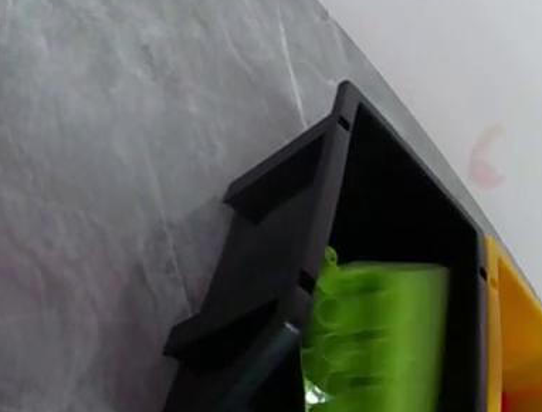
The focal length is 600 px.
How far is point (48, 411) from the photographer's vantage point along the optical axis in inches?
7.32

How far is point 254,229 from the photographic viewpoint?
263 millimetres

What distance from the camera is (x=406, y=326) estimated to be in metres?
0.205

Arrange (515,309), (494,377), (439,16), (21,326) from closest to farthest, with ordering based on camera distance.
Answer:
1. (21,326)
2. (494,377)
3. (515,309)
4. (439,16)

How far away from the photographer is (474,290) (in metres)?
0.280

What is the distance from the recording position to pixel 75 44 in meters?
0.274

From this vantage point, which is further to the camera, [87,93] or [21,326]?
[87,93]

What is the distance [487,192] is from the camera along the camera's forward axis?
543 mm

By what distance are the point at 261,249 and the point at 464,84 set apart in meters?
0.336

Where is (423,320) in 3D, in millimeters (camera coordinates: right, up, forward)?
(56, -41, 210)

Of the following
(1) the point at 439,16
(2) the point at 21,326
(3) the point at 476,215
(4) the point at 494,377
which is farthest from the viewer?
(3) the point at 476,215

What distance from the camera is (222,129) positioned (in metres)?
0.322

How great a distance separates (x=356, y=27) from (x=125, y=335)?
37.2 cm

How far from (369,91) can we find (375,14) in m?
0.072

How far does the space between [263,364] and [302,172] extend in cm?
10.6

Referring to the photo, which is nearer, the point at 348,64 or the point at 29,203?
the point at 29,203

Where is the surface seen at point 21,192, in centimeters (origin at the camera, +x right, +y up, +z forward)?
(-9.6, 0.6, 21.7)

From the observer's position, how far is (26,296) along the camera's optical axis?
0.657ft

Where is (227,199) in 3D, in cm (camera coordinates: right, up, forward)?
(-2.1, 0.3, 29.4)

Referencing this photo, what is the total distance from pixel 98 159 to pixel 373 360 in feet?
0.468

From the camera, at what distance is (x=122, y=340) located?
0.221 meters

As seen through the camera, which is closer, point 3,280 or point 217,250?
point 3,280
